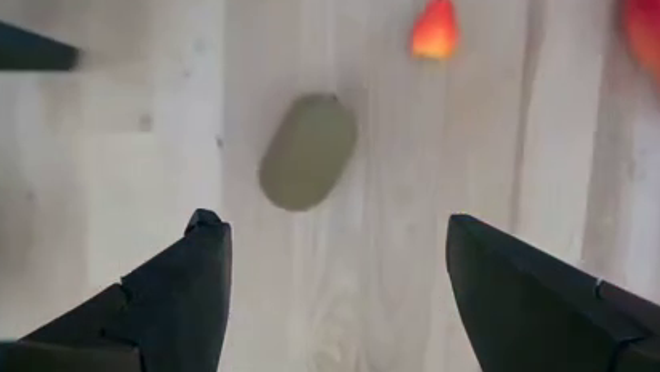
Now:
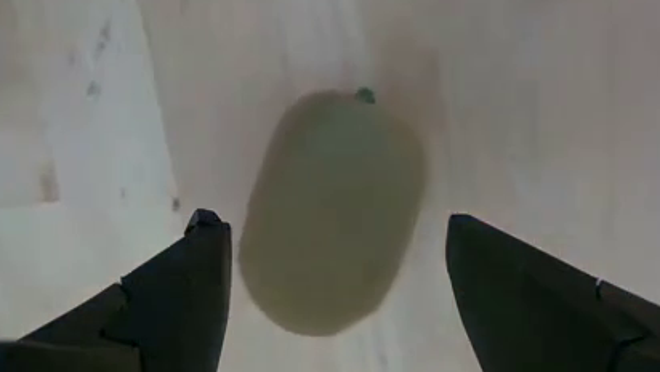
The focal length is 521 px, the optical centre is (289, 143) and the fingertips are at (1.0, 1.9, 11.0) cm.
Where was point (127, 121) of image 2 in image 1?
[202, 93]
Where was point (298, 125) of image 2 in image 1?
[300, 109]
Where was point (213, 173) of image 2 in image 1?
[244, 127]
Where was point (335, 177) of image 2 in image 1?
[315, 131]
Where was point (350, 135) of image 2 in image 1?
[324, 114]
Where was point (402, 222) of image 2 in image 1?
[343, 159]
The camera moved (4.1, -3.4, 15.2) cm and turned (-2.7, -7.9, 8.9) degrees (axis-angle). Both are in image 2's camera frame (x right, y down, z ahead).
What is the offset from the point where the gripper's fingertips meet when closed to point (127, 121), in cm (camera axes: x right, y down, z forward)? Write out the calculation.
Same point in image 1: (202, 93)
Lens distortion: small
With the camera's turn undone = (202, 93) rotated by (2.7, 7.9, -8.9) degrees = (266, 77)
Shift in x = 266 - 127 = 139 px
Pixels from centre = 266 - 289 = -23 px
Depth = (focal length × move right - pixels from centre × move ahead) / shift = (521 × 4.1 - (-23) × 15.2) / 139 = (2136.1 - (-349.6)) / 139 = 2485.7 / 139 = 17.9 cm
Right of the camera = (x - centre x) × depth / focal length = (127 - 289) × 17.9 / 521 = -5.6 cm
Down from the camera = (y - centre y) × depth / focal length = (121 - 143) × 17.9 / 521 = -0.8 cm
From the fingertips = (right, down, depth) - fingertips = (-5.6, -0.8, 17.9) - (1.0, 1.9, 11.0) = (-6.6, -2.7, 6.9) cm
Is that point where the fingertips would close? no
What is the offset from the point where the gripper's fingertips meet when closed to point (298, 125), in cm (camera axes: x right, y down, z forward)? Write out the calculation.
Same point in image 1: (300, 109)
Lens distortion: small
With the camera's turn undone = (300, 109) rotated by (2.7, 7.9, -8.9) degrees = (365, 77)
Shift in x = 365 - 298 = 67 px
Pixels from centre = 365 - 289 = 76 px
Depth = (focal length × move right - pixels from centre × move ahead) / shift = (521 × 4.1 - 76 × 15.2) / 67 = (2136.1 - 1155.2) / 67 = 980.9 / 67 = 14.6 cm
Right of the camera = (x - centre x) × depth / focal length = (298 - 289) × 14.6 / 521 = 0.3 cm
Down from the camera = (y - centre y) × depth / focal length = (125 - 143) × 14.6 / 521 = -0.5 cm
From the fingertips = (right, down, depth) - fingertips = (0.3, -0.5, 14.6) - (1.0, 1.9, 11.0) = (-0.7, -2.4, 3.6) cm
Is that point where the fingertips would close? no
